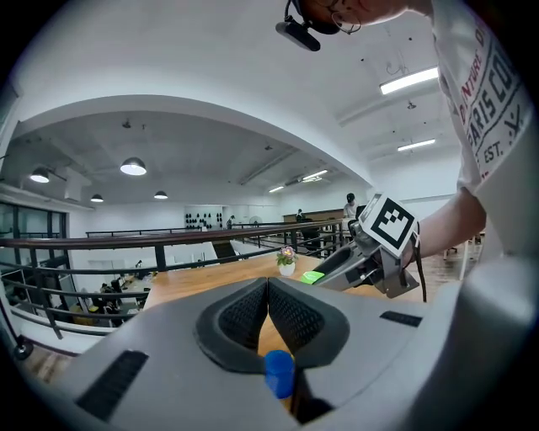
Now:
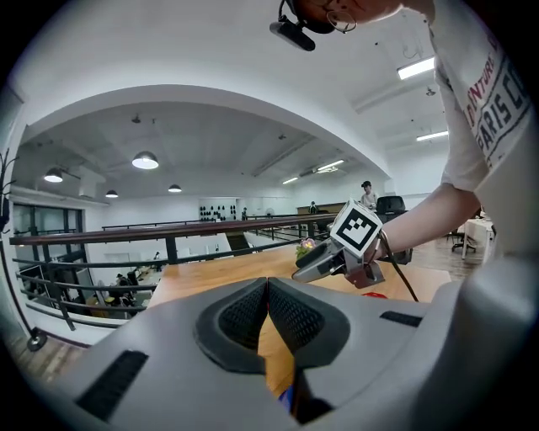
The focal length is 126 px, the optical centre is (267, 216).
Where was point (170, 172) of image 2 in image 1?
[157, 179]
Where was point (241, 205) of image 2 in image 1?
[227, 213]
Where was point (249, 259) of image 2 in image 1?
[235, 266]
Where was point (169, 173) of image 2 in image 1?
[156, 180]
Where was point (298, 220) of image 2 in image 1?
[284, 229]
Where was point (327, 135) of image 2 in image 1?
[310, 148]
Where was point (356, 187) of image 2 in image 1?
[340, 196]
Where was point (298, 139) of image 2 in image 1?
[284, 150]
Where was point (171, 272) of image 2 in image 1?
[160, 278]
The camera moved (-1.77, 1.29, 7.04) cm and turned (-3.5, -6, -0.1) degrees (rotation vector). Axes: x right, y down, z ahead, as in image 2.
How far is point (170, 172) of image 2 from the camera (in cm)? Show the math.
Same point in image 1: (157, 179)
Lens distortion: too large to triangulate
Estimated depth ≈ 419.2 cm
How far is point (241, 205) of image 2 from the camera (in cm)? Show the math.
Same point in image 1: (227, 213)
Lens distortion: small
With the camera's turn undone = (227, 213) rotated by (3.5, 6, 0.1) degrees = (241, 205)
Disparity in x = 241 - 241 = 0 px, too small to triangulate
Estimated depth ≈ 514.5 cm
